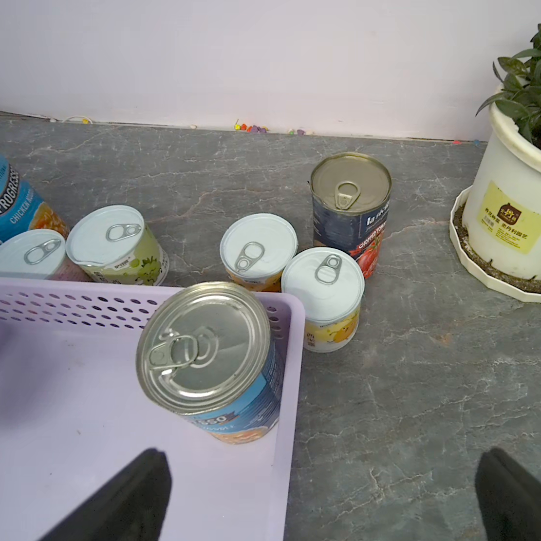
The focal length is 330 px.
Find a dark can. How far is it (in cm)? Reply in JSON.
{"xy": [351, 180], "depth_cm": 29.8}
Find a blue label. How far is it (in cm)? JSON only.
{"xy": [240, 422], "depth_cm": 22.5}
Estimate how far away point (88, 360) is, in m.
0.321
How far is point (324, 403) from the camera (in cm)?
30.0
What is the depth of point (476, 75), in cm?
42.5
